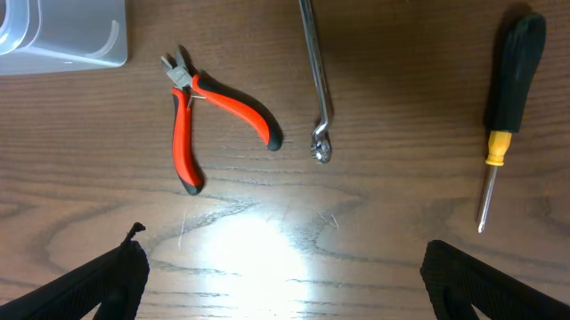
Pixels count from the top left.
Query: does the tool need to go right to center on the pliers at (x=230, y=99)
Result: nope
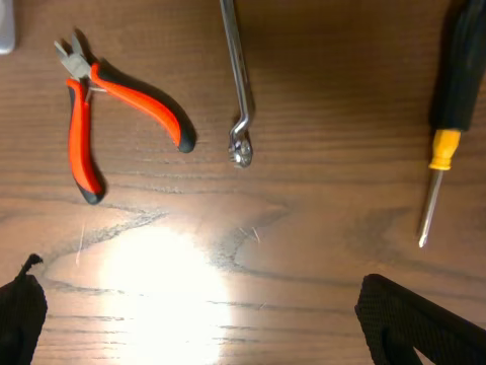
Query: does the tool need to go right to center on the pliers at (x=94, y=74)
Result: nope
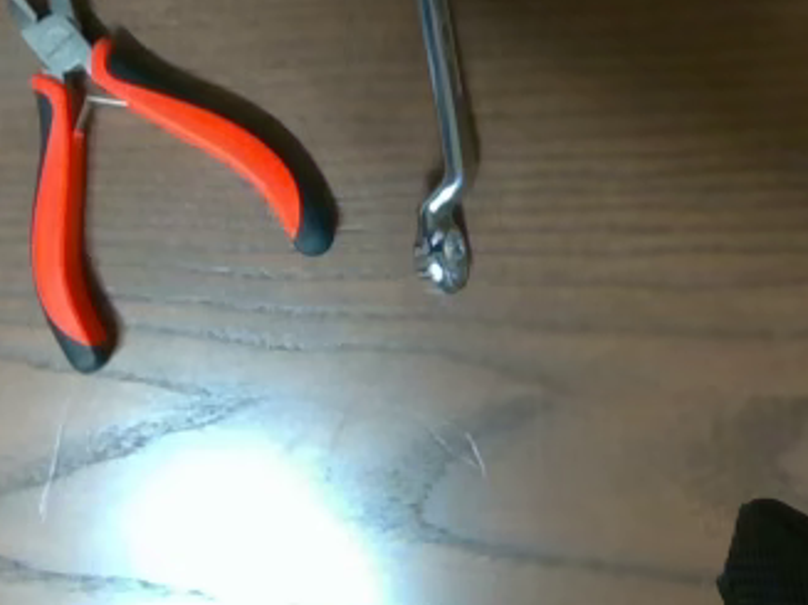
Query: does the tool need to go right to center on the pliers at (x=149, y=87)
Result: nope
